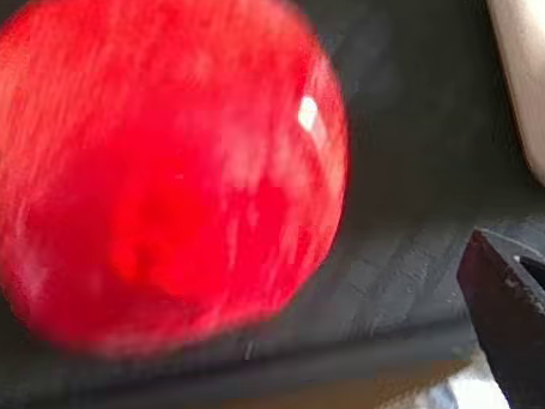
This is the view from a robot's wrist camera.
Let me know the depth of the spot at (258,40).
It's 13.6 centimetres away.
Estimate the distance that separates the spot at (4,58) and the spot at (193,88).
3.6 centimetres
What's the z-distance of the spot at (179,319) from the camera?
It's about 14.3 centimetres away.
